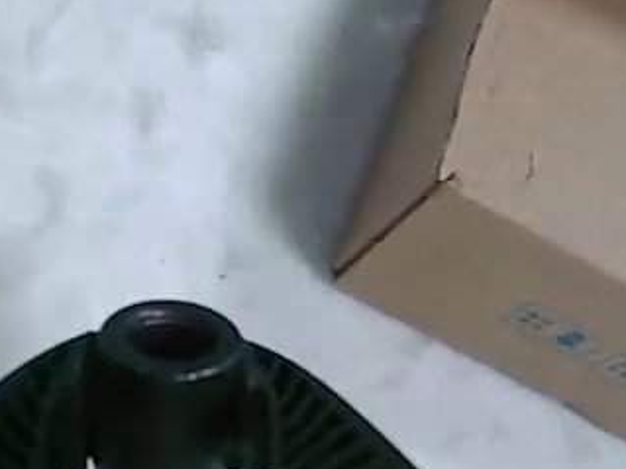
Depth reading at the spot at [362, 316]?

Along the camera's viewing axis, the spot at [362, 316] is 21 centimetres out.

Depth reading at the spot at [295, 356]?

Along the camera's viewing axis, the spot at [295, 356] is 20 centimetres out.

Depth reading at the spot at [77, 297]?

Along the camera's viewing axis, the spot at [77, 297] is 18 centimetres out.

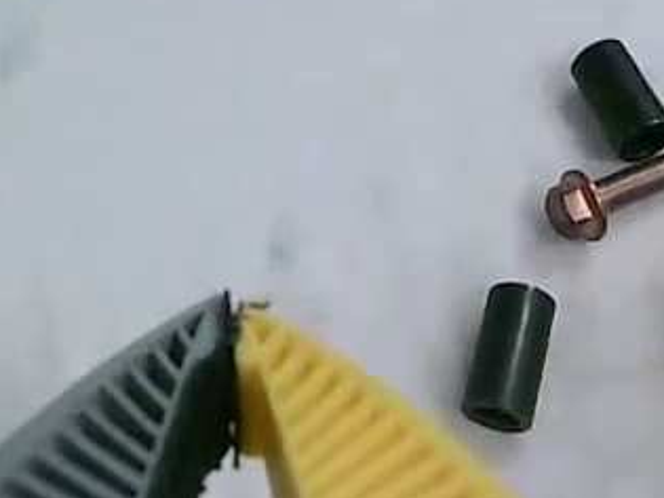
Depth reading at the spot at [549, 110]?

Along the camera's viewing axis, the spot at [549, 110] is 29 centimetres out.

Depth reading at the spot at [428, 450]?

Along the camera's viewing axis, the spot at [428, 450] is 10 centimetres out.

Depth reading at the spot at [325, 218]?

Along the camera's viewing axis, the spot at [325, 218] is 28 centimetres out.

